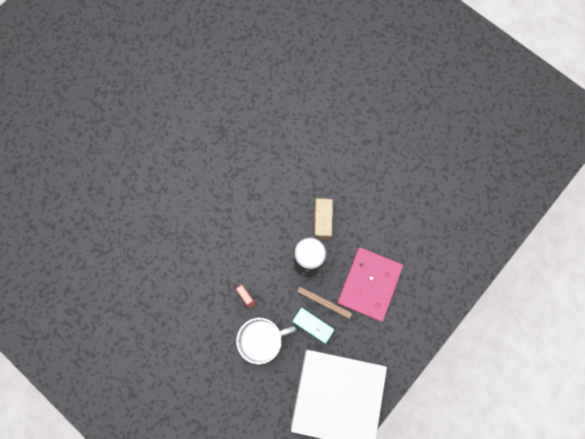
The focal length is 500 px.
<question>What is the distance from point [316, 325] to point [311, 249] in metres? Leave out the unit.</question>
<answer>0.161</answer>
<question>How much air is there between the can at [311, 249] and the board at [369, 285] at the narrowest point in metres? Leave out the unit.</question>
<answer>0.056</answer>
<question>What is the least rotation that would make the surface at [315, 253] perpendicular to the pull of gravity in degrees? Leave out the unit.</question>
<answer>0</answer>
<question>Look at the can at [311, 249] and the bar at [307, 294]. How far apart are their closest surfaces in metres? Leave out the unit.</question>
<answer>0.023</answer>
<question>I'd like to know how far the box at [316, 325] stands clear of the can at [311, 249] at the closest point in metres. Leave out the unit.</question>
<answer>0.062</answer>
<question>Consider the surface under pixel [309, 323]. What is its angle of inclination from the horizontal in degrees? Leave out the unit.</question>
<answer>1</answer>
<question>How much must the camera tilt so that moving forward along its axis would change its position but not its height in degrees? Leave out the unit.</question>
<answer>76</answer>
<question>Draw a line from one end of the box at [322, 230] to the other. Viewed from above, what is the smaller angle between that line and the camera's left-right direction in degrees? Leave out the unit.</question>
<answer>87</answer>
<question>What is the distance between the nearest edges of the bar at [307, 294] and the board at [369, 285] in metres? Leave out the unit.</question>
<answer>0.007</answer>
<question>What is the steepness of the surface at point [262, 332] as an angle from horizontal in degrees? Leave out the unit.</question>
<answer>0</answer>
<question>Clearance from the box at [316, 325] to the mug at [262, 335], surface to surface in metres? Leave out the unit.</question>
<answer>0.007</answer>
